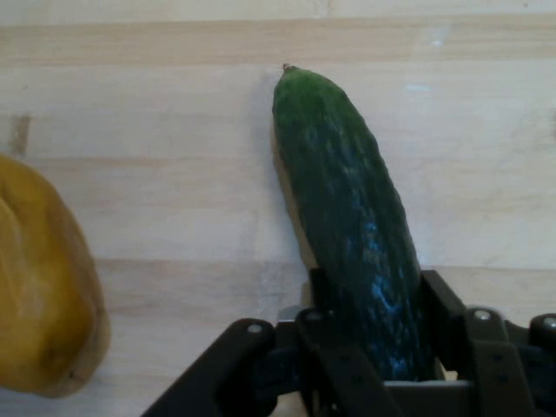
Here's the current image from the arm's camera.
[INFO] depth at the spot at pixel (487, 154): 24 cm
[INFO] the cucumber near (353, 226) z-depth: 17 cm
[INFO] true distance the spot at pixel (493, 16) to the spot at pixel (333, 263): 16 cm
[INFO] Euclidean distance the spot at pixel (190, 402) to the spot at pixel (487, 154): 19 cm
